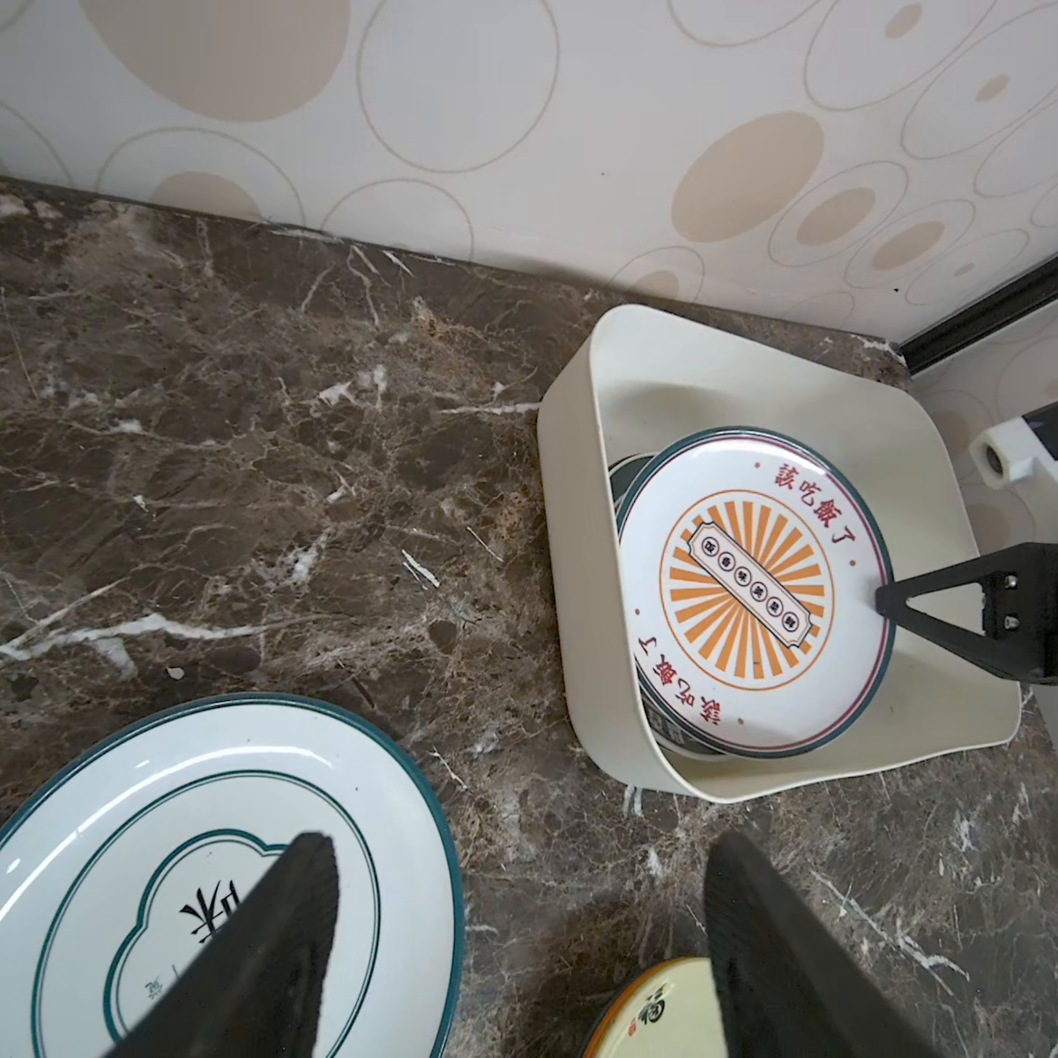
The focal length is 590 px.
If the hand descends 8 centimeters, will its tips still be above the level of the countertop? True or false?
true

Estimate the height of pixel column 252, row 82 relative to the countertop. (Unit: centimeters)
6.2 centimeters

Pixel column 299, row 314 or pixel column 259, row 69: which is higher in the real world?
pixel column 259, row 69

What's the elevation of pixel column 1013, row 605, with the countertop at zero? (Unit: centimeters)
14.4 centimeters

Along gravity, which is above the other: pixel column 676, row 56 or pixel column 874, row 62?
pixel column 874, row 62

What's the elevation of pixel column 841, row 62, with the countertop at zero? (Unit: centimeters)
17.4 centimeters

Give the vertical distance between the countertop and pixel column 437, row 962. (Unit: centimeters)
1.6 centimeters

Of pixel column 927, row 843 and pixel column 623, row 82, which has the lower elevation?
pixel column 927, row 843

